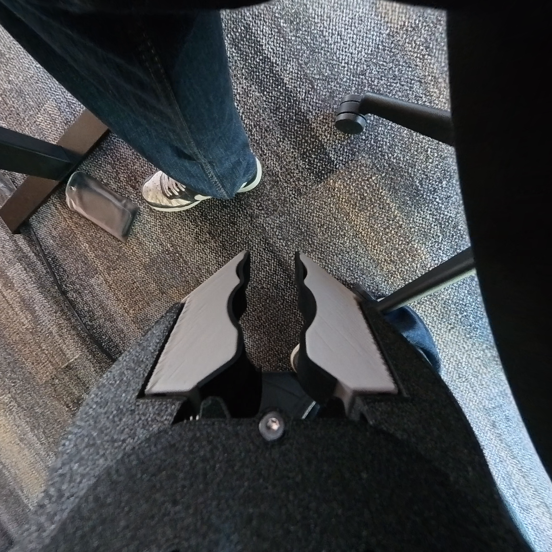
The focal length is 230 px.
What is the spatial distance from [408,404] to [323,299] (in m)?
0.04

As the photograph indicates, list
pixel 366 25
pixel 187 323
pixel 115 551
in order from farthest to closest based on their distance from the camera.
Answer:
pixel 366 25
pixel 187 323
pixel 115 551

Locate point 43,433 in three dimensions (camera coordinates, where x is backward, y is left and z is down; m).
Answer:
(-0.866, 0.870, 0.591)

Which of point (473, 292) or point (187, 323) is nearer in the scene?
point (187, 323)

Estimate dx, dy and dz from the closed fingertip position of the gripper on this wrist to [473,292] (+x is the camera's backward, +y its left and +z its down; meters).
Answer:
(-0.345, -0.423, 0.050)

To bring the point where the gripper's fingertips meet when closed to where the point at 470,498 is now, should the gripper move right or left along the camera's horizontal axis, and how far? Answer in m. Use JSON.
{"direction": "right", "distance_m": 0.037}

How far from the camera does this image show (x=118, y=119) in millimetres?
251

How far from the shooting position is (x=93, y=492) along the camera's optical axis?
0.04 metres

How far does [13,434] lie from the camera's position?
0.90 metres

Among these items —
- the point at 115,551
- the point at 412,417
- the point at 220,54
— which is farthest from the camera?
the point at 220,54

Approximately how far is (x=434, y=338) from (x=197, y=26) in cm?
64.4

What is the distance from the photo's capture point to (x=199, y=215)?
1.950 ft

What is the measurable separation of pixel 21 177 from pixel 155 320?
1.900 ft

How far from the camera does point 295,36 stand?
482 millimetres

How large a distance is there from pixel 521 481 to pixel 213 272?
2.928 feet

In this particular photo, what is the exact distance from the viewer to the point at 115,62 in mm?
168

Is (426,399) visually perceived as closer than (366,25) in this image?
Yes

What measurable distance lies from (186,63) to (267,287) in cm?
45.1

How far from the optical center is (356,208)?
20.36 inches

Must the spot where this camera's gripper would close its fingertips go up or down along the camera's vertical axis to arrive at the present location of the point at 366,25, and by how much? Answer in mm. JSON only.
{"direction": "up", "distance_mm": 478}

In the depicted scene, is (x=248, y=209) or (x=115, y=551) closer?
(x=115, y=551)

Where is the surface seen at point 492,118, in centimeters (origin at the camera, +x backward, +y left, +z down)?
(-11.6, -10.9, -7.9)

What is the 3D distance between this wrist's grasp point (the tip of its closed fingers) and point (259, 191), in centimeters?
44.4

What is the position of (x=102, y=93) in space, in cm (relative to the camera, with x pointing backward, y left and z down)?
(-20.9, 15.7, -16.5)

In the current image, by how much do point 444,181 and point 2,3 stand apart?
61.2 cm

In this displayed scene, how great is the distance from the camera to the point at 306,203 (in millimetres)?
537

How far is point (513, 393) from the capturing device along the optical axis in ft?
0.56
